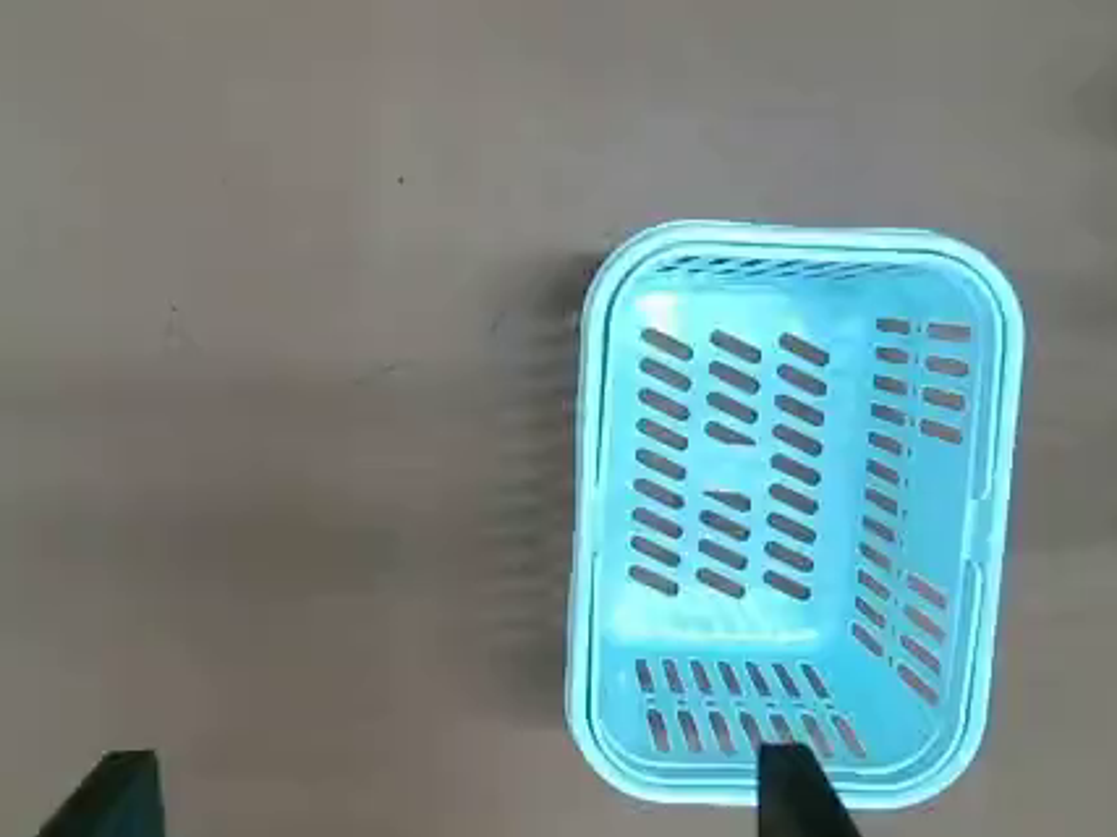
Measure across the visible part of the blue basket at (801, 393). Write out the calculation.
Physical size ≈ 19.8 cm
Edges: (580, 506), (1006, 525)
Apparent size = √((1006 - 580)² + (525 - 506)²) = 426 px
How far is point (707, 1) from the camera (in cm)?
58.4
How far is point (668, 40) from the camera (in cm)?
58.7
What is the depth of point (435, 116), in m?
0.591
